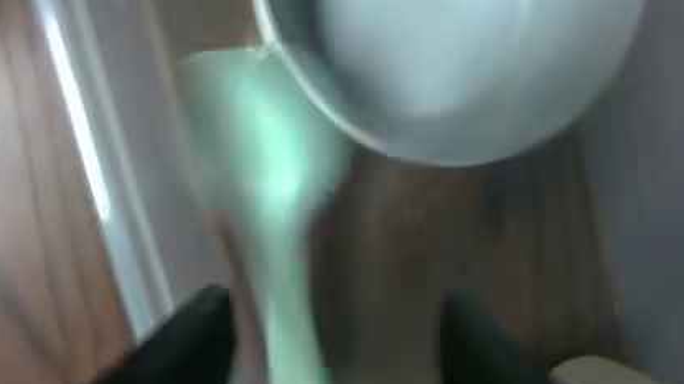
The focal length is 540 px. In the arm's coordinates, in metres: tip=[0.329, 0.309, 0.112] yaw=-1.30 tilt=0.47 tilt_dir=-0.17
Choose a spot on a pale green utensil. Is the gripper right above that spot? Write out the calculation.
Pale green utensil: at (271, 203)
Where the gripper would land: (267, 220)
Error right in the picture ≈ 0.002 m
Error up in the picture ≈ 0.007 m
Picture right, in the arm's axes = (cos(yaw), sin(yaw)) = (cos(-1.30), sin(-1.30)) = (0.267, -0.964)
Picture up, in the arm's axes = (-sin(yaw), cos(yaw)) = (0.964, 0.267)
Move = error right × picture right + error up × picture up = 0.002 × (0.267, -0.964) + 0.007 × (0.964, 0.267) = (0.007, 0.000) m
New position = tip + move = (0.329, 0.309) + (0.007, 0.000) = (0.336, 0.309) m
Distance to move = √(0.007² + 0.000²) = 0.007 m
Lined up (within 0.02 m)? 0.007 < 0.02, so yes
